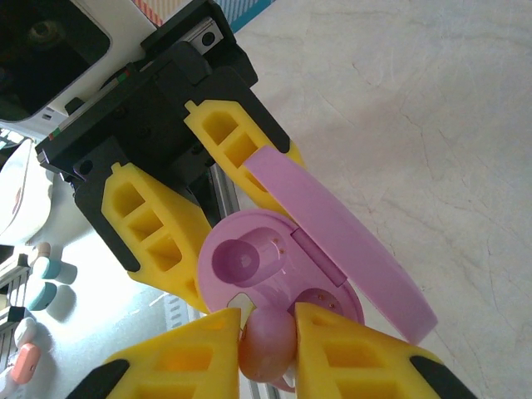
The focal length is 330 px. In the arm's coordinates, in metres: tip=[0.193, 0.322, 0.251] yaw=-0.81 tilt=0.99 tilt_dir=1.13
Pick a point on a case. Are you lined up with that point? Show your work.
Case: at (250, 262)
Where the gripper would land if lowered vertically: (267, 323)
Gap right in the picture ≈ -0.008 m
Gap up in the picture ≈ 0.020 m
Picture right, in the arm's axes = (cos(yaw), sin(yaw)) = (cos(-0.81), sin(-0.81)) = (0.689, -0.724)
Picture up, in the arm's axes = (-sin(yaw), cos(yaw)) = (0.724, 0.689)
Move = gap right × picture right + gap up × picture up = -0.008 × (0.689, -0.724) + 0.020 × (0.724, 0.689) = (0.009, 0.020) m
New position = tip + move = (0.193, 0.322) + (0.009, 0.020) = (0.202, 0.342) m
Distance to move = √(0.009² + 0.020²) = 0.022 m
Lined up (within 0.02 m)? 0.022 ≥ 0.02, so no
